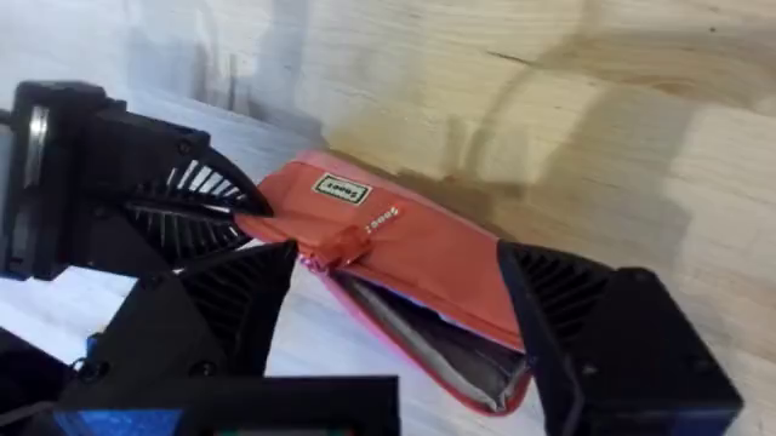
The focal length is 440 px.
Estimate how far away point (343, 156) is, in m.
0.343
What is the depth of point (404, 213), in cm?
27.1
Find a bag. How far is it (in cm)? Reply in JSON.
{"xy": [403, 259], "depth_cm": 24.5}
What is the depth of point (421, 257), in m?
0.246
